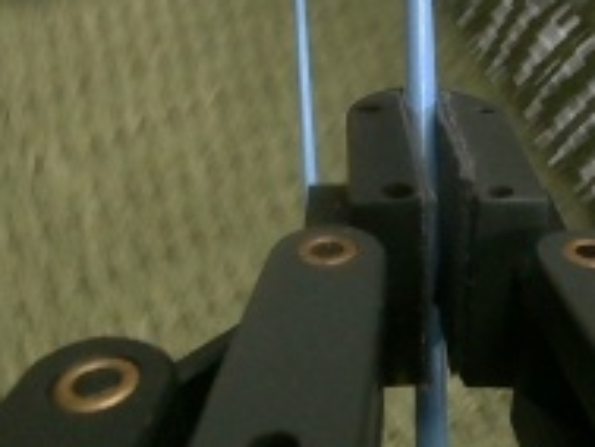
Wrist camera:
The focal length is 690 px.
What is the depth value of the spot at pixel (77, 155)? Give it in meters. 0.258 meters
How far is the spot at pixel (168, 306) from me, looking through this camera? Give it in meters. 0.236 meters
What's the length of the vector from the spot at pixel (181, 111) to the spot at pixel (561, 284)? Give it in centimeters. 22.5 centimeters
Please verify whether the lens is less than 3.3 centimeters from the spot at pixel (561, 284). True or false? false
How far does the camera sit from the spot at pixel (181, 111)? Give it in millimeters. 275 millimeters
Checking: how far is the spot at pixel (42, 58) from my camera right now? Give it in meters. 0.275 meters
